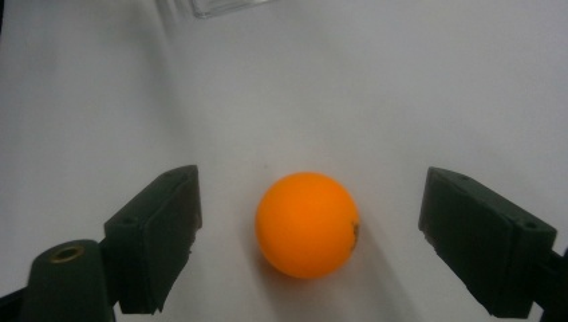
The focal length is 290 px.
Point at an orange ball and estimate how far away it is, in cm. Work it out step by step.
Location: (306, 212)
Edge pixels: (307, 173), (307, 278)
Apparent size = 278 - 173 = 105 px
Physical size: about 3.8 cm
Distance from the camera = focal length * physical size / apparent size = 290 * 3.8 / 105 = 10.5 cm
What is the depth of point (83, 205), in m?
0.15
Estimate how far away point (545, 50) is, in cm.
19.6
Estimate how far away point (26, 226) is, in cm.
14.1
